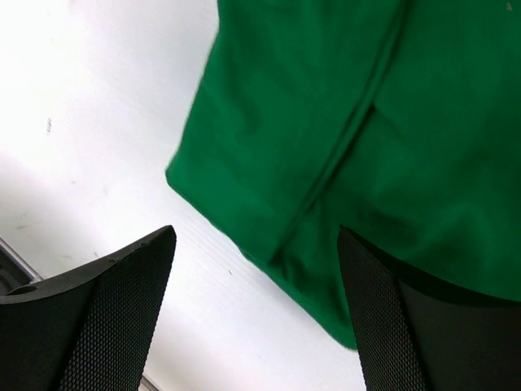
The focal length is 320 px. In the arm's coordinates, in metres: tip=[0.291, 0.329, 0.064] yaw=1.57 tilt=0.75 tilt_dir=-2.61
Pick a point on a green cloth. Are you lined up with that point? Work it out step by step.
Green cloth: pixel (366, 116)
Where the gripper would land if it went straight down: (290, 209)
Offset right in the image ~ 0.039 m
Offset up in the image ~ 0.054 m
Image right, in the arm's axes = (cos(yaw), sin(yaw)) = (cos(1.57), sin(1.57)) = (0.001, 1.000)
Image up, in the arm's axes = (-sin(yaw), cos(yaw)) = (-1.000, 0.001)
Move = offset right * image right + offset up * image up = 0.039 * (0.001, 1.000) + 0.054 * (-1.000, 0.001) = (-0.054, 0.039) m
New position = tip + move = (0.291, 0.329) + (-0.054, 0.039) = (0.237, 0.368) m
Distance to move = sqrt((-0.054)**2 + 0.039**2) = 0.067 m
Lined up (within 0.02 m)? 0.067 >= 0.02, so no
